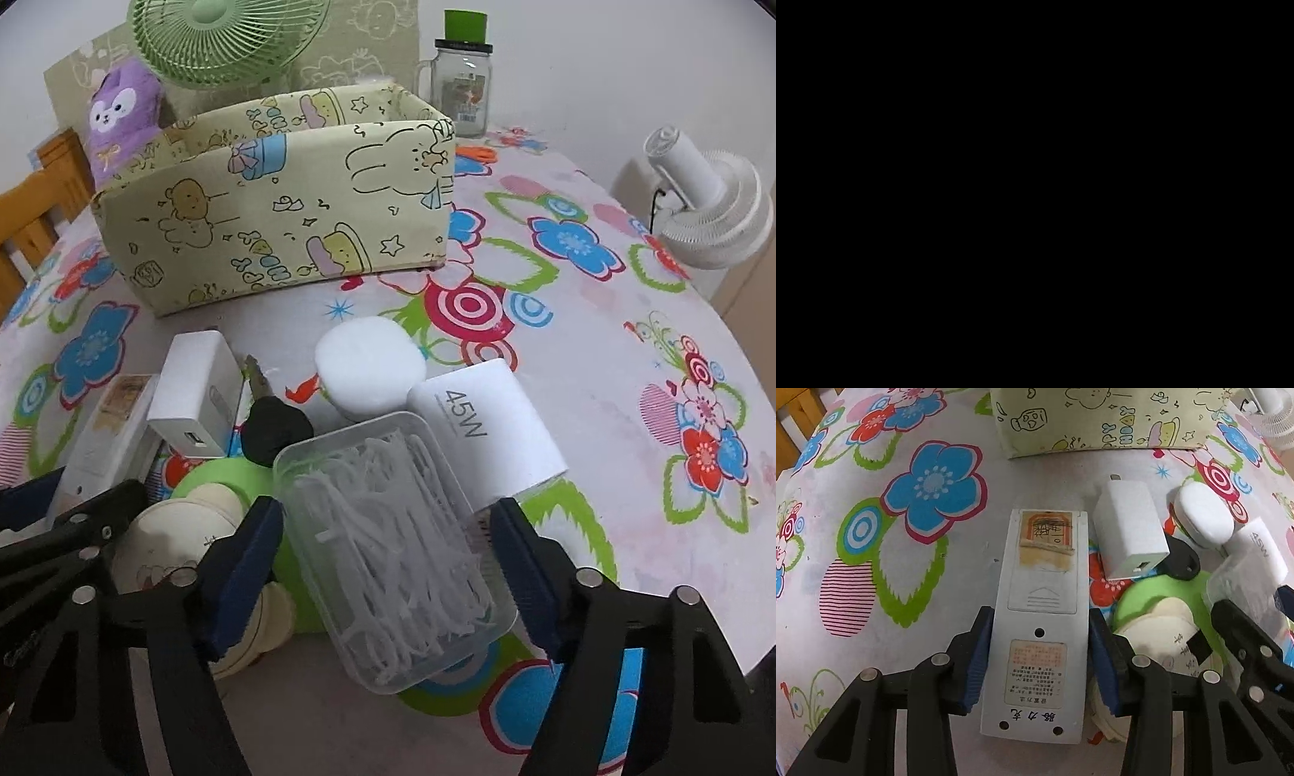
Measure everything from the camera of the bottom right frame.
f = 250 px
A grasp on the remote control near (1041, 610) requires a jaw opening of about 4 cm.
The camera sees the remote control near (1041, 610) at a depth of 11 cm.
